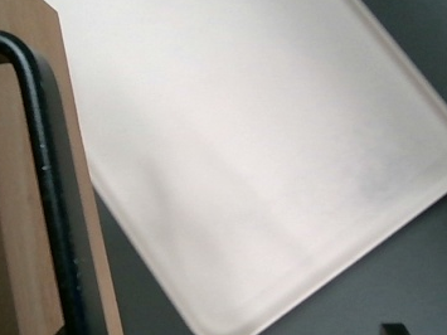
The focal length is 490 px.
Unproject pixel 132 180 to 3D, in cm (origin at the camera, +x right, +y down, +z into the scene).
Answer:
(-7.6, 1.1, 41.9)

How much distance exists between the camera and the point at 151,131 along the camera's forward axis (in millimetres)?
421

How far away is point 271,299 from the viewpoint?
391 mm

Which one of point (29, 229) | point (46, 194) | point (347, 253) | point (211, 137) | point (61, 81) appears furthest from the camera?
point (211, 137)

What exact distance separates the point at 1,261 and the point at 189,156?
255mm

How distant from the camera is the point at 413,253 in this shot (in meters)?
0.379

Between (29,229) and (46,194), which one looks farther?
(29,229)

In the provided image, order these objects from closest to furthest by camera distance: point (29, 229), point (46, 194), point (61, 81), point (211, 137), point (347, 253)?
point (46, 194) → point (29, 229) → point (61, 81) → point (347, 253) → point (211, 137)

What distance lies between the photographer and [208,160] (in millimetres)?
411

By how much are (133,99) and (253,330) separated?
0.219 meters

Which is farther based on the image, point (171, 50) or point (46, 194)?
point (171, 50)

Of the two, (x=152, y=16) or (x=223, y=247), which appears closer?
(x=223, y=247)

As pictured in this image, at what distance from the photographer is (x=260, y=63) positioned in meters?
0.415

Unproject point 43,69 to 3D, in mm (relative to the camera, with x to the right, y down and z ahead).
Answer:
(-54, -30, 152)

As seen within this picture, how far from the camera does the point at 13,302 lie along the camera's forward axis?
0.549ft

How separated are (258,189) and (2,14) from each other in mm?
239

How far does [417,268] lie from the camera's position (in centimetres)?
37.7

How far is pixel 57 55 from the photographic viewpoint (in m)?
0.258

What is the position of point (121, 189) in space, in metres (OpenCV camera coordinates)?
(-0.086, 0.019, 0.419)

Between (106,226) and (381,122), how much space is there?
0.247 meters

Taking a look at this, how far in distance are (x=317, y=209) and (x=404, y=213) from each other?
70 millimetres

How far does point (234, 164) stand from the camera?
408 mm

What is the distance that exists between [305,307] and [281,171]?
4.40 inches
